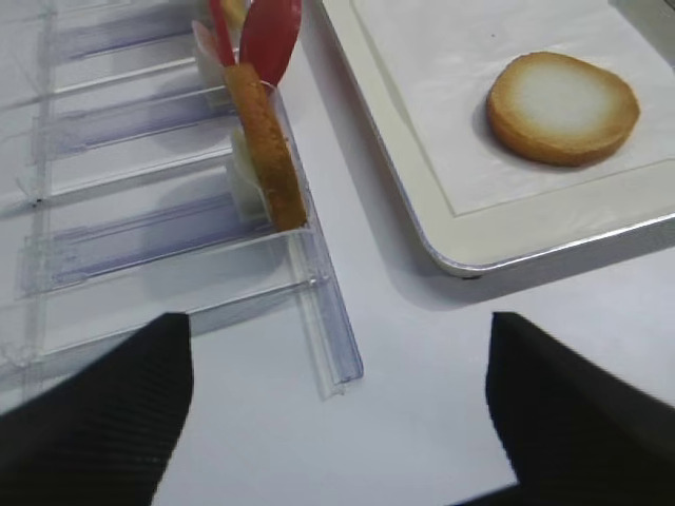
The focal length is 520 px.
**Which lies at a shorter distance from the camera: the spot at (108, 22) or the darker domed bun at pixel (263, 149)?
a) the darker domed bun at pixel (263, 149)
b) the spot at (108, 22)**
a

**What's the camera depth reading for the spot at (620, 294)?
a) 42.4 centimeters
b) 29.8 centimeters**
b

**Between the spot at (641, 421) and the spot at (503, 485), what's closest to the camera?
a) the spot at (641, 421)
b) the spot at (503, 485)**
a

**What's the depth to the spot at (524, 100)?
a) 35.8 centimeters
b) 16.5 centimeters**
a

